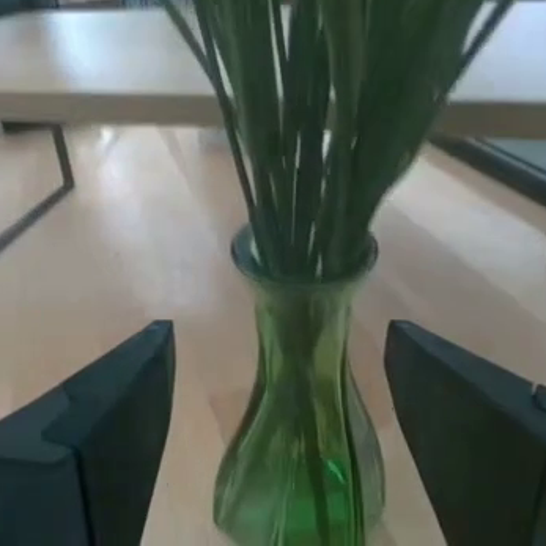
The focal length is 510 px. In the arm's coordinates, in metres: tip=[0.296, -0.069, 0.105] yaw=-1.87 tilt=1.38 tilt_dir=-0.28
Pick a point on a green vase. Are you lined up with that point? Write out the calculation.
Green vase: pixel (298, 428)
Spot straight below the gripper: below the image
Gap right in the image: about 0.003 m
Gap up in the image: about 0.024 m
Image right, in the arm's axes = (cos(yaw), sin(yaw)) = (cos(-1.87), sin(-1.87)) = (-0.295, -0.956)
Image up, in the arm's axes = (-sin(yaw), cos(yaw)) = (0.956, -0.295)
Move = gap right * image right + gap up * image up = 0.003 * (-0.295, -0.956) + 0.024 * (0.956, -0.295) = (0.022, -0.010) m
New position = tip + move = (0.296, -0.069) + (0.022, -0.010) = (0.318, -0.079) m
Length of the move = sqrt(0.022^2 + (-0.010)^2) = 0.024 m
Lined up (within 0.02 m)? 0.024 >= 0.02, so no
